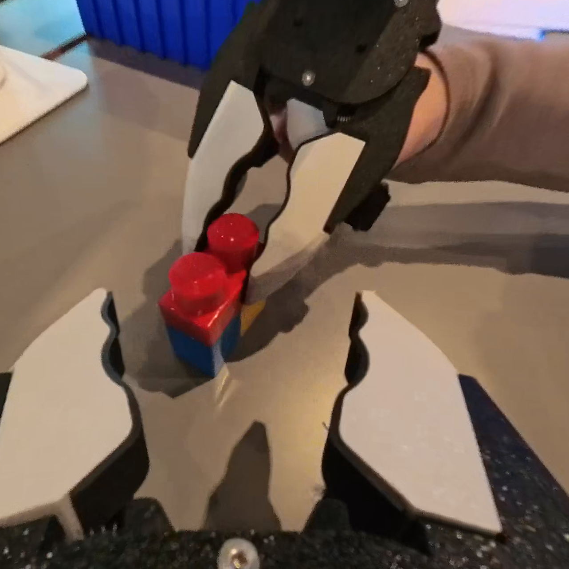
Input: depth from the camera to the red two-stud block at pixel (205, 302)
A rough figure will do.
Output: 16 centimeters.
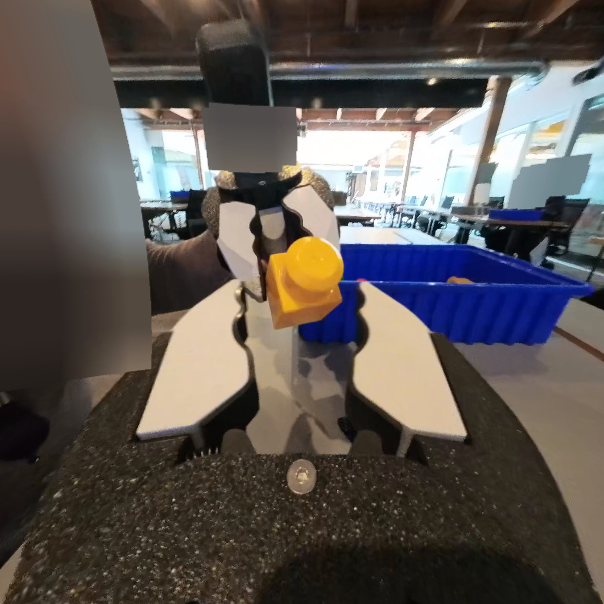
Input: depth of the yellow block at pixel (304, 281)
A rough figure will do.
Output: 11 centimeters.
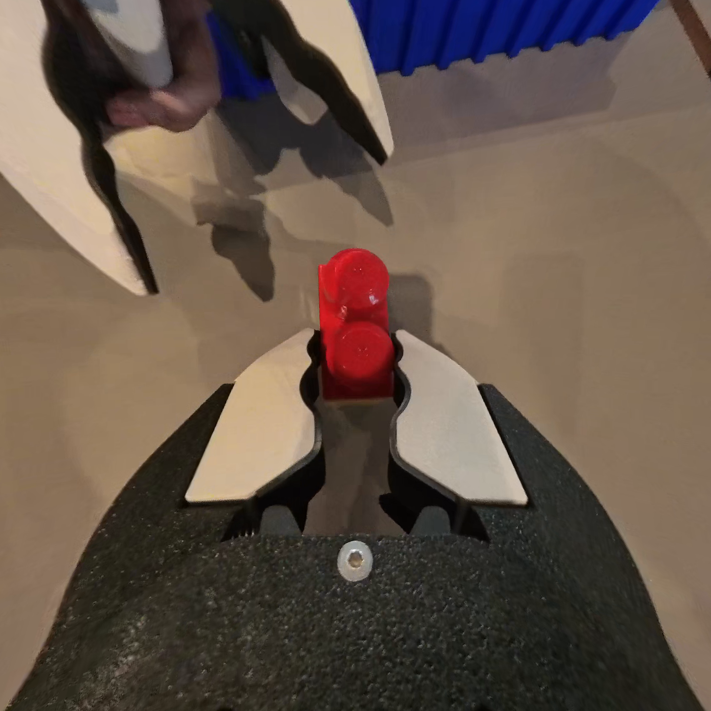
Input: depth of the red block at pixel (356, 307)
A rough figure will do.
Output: 12 centimeters.
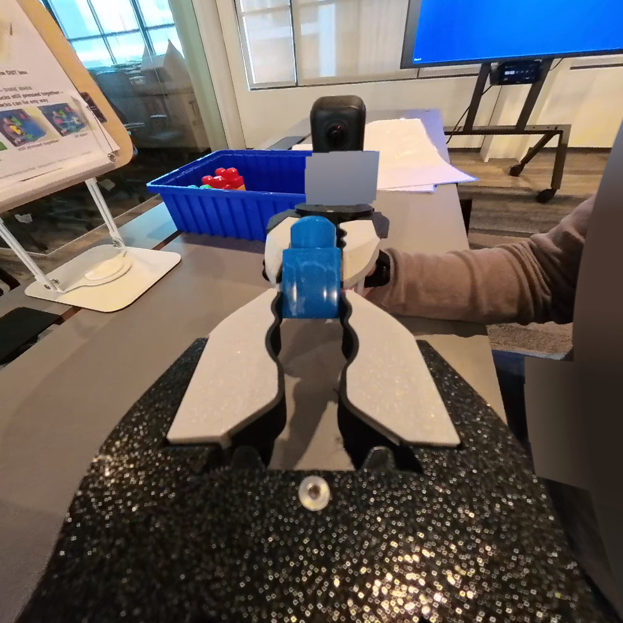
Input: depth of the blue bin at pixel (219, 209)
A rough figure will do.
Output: 50 centimeters.
